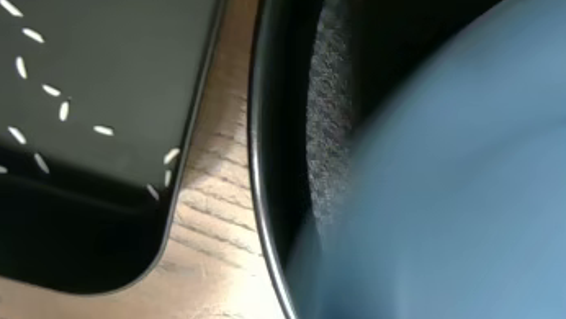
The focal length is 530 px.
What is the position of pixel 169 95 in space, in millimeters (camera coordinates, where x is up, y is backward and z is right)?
(20, -180, -36)

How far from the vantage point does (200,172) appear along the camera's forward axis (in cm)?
18.8

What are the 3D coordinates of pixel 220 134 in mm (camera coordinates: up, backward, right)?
(8, -183, -20)

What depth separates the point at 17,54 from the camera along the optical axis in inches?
7.06

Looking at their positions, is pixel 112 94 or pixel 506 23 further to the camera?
pixel 112 94

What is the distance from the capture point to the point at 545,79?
160mm

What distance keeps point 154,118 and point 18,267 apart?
6.0 cm

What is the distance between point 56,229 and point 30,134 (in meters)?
0.032

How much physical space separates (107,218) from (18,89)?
0.049 m

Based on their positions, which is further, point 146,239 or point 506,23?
point 146,239

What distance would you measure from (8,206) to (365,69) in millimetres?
125

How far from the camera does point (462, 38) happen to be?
6.42 inches

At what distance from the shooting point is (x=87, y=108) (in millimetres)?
183

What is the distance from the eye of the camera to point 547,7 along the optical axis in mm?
155

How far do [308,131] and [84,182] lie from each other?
0.079m

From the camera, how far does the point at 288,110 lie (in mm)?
172

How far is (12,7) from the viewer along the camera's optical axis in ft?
0.574

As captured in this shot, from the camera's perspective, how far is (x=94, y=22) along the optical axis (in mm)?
174

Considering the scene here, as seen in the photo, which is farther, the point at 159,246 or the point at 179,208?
the point at 179,208

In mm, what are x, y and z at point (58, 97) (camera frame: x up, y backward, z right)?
(19, -183, -71)
